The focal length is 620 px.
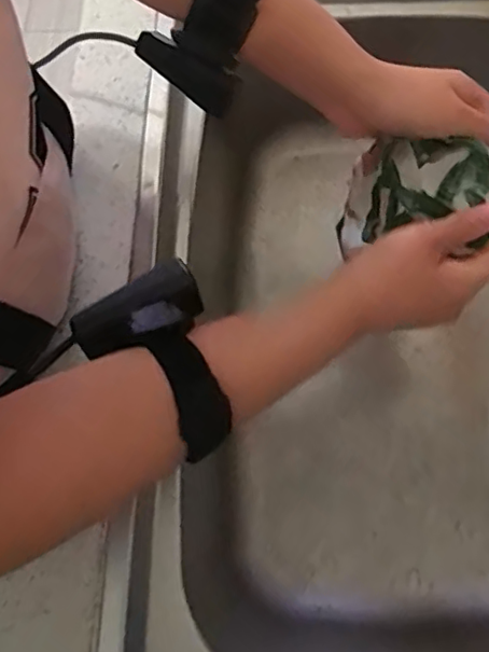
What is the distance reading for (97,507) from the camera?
0.310m

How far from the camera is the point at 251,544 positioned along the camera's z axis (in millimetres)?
593

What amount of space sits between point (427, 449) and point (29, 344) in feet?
1.291

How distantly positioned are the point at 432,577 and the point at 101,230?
40.4cm

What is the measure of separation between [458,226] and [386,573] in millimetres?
345

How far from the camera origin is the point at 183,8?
1.146 feet

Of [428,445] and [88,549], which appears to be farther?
[428,445]

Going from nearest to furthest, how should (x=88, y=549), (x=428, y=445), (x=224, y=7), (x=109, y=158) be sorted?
(x=224, y=7), (x=88, y=549), (x=109, y=158), (x=428, y=445)

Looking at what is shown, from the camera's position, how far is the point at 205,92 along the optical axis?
15.04 inches

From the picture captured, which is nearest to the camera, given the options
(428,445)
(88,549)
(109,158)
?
(88,549)

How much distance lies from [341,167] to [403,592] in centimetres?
40.6

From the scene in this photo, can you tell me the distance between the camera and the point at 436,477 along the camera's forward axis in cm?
60.3

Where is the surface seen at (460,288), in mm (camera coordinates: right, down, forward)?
(130, -24, 360)

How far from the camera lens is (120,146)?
489 millimetres

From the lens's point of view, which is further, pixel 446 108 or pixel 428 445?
pixel 428 445

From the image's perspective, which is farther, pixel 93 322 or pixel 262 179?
pixel 262 179

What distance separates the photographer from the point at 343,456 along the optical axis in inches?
24.36

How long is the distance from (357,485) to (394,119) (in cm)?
36.7

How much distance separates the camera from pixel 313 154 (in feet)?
2.157

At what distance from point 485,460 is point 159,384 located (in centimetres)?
39.0

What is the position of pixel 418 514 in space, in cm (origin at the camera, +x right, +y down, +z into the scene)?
(16.3, 16.6, 59.3)

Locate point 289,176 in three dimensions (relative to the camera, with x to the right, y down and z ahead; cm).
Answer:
(5.1, -16.7, 65.9)

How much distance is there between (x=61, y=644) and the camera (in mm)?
431
